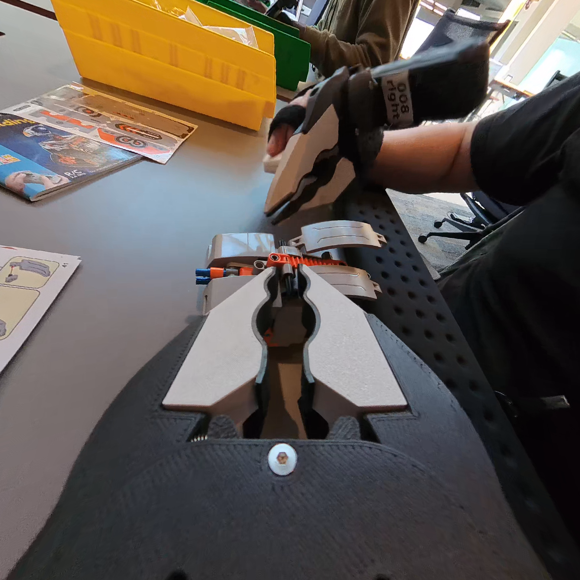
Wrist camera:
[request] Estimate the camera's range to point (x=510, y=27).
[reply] Point (x=510, y=27) sits about 433.2 centimeters away.
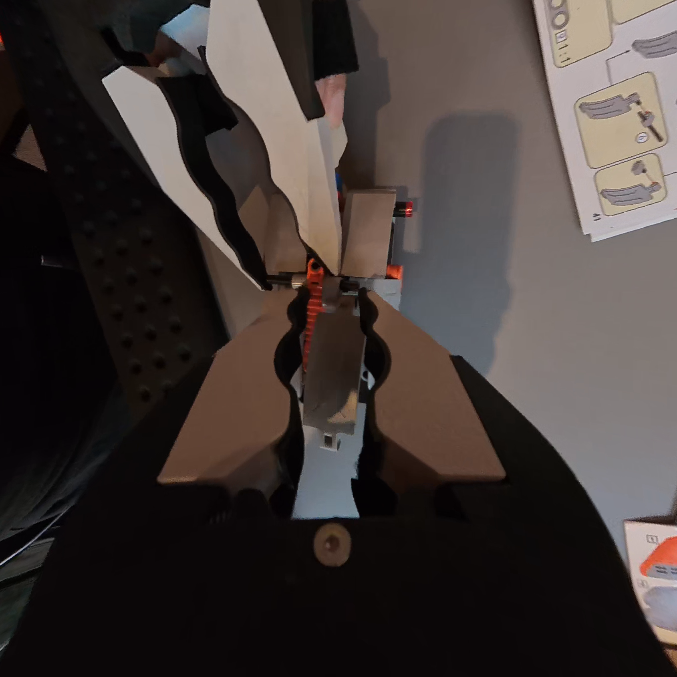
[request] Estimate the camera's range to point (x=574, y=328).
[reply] Point (x=574, y=328) sits about 18.0 centimeters away.
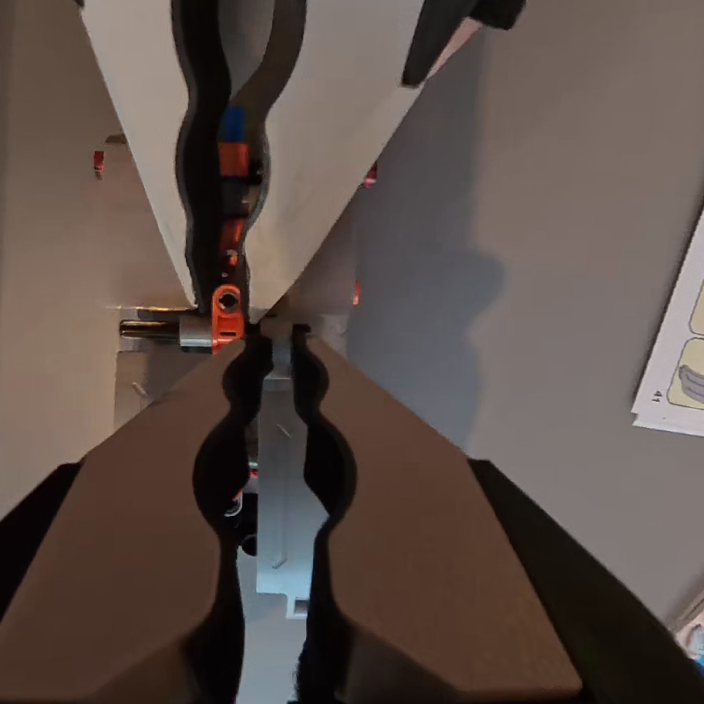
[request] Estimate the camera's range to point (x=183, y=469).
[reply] Point (x=183, y=469) sits about 9.1 centimeters away.
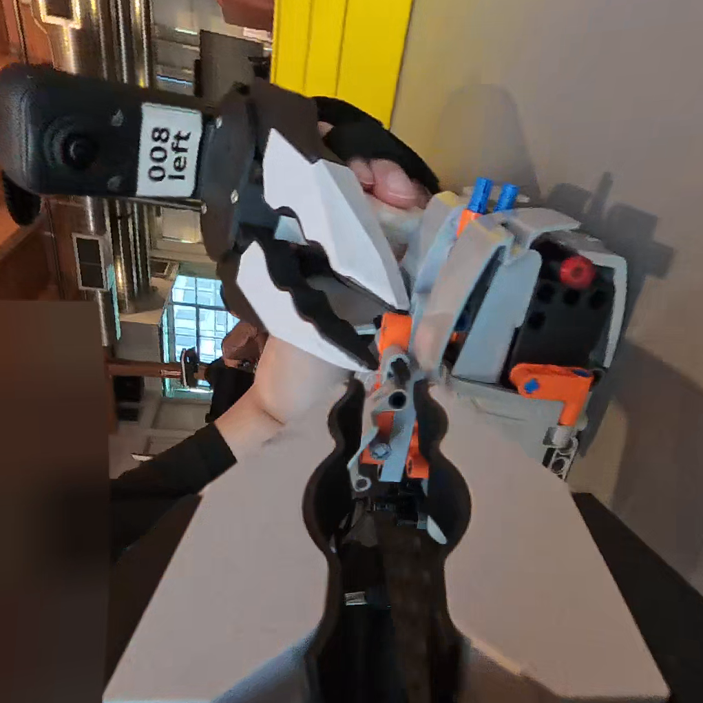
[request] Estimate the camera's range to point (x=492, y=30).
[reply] Point (x=492, y=30) sits about 29.3 centimeters away.
